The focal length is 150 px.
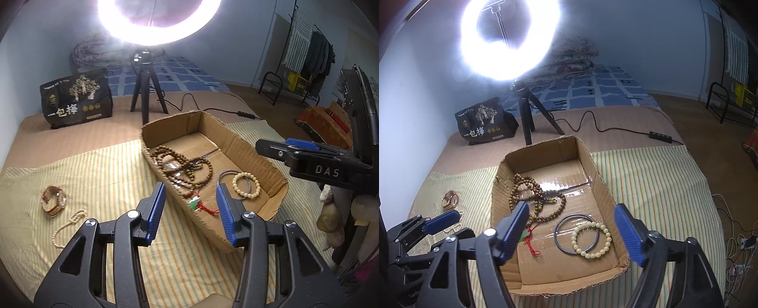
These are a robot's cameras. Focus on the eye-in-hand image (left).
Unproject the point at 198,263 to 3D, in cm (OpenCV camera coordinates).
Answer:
(1.3, 16.7, 16.8)

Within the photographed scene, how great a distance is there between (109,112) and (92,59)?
76.7cm

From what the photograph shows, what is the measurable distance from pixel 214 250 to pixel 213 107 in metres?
0.44

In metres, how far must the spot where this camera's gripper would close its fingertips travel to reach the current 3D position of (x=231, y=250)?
0.11

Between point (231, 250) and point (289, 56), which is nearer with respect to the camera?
point (231, 250)

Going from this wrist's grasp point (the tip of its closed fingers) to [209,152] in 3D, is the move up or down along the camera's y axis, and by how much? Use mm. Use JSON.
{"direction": "up", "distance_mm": 29}

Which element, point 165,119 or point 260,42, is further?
point 260,42

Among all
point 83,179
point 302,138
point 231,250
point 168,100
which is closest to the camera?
point 231,250

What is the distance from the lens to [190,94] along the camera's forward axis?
55.4 cm

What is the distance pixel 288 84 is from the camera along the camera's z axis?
5.352 feet

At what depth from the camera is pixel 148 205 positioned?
0.09m

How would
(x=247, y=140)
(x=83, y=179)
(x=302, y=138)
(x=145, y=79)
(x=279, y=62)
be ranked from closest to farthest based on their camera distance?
(x=83, y=179) → (x=145, y=79) → (x=247, y=140) → (x=302, y=138) → (x=279, y=62)

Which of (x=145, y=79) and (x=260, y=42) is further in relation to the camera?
(x=260, y=42)

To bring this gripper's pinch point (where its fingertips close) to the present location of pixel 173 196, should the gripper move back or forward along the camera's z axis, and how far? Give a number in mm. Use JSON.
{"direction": "forward", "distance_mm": 107}

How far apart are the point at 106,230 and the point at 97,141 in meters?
0.31

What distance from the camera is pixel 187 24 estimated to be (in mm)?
216

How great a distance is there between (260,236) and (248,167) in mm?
251

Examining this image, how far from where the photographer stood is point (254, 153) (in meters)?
0.28

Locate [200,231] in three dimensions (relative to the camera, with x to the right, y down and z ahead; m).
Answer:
(0.016, 0.129, 0.206)

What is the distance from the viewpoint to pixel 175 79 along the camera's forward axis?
72.2 centimetres

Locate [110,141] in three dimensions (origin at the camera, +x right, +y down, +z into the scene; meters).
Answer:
(-0.192, -0.021, 0.317)

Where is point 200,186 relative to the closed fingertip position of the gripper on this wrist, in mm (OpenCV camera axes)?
(19, 33, 132)

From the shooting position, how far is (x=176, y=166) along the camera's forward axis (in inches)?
11.14

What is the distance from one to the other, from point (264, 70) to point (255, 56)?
0.33 metres

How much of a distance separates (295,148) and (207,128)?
0.25 m

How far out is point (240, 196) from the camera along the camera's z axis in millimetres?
253

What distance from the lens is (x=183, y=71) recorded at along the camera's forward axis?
875 mm
